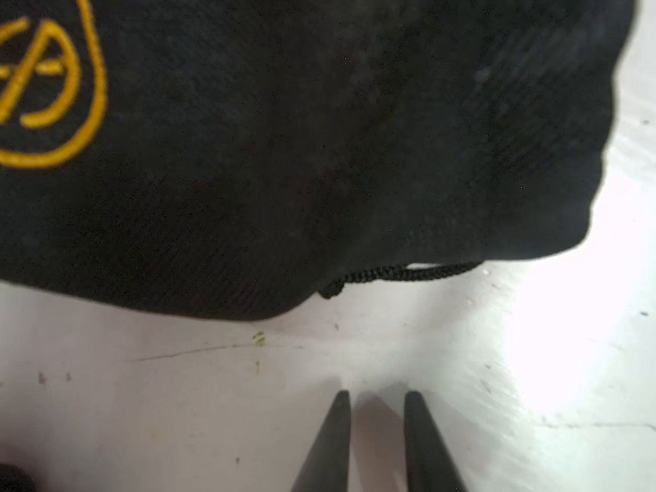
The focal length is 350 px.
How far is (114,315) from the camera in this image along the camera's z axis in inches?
4.82

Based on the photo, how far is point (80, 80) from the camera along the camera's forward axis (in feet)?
0.273

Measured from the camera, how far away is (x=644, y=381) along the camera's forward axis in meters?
0.084

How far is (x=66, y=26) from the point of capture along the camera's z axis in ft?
0.263

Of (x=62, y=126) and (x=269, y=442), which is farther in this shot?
(x=269, y=442)

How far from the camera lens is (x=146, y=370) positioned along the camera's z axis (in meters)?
0.120

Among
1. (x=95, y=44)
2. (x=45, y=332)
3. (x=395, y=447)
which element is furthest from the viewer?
(x=45, y=332)

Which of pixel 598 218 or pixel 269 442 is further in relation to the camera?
pixel 269 442

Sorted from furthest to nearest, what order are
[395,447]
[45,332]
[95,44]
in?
[45,332], [395,447], [95,44]

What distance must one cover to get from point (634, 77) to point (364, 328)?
0.325 ft

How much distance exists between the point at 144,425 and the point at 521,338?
11.5 centimetres

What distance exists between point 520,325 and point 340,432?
0.054 metres

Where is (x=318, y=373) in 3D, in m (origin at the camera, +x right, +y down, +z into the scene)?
(-0.002, 0.034, 0.106)

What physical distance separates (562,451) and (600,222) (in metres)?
0.059

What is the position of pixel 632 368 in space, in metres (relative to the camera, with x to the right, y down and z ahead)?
(0.081, 0.031, 0.084)

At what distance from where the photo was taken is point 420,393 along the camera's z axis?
99 millimetres

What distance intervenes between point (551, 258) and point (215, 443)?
0.361ft

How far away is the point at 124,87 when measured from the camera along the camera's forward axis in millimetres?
82

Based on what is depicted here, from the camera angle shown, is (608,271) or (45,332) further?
(45,332)

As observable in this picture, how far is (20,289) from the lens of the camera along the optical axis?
0.430 feet

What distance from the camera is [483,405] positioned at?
0.311 ft

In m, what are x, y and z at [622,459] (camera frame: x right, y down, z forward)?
(0.078, 0.053, 0.086)
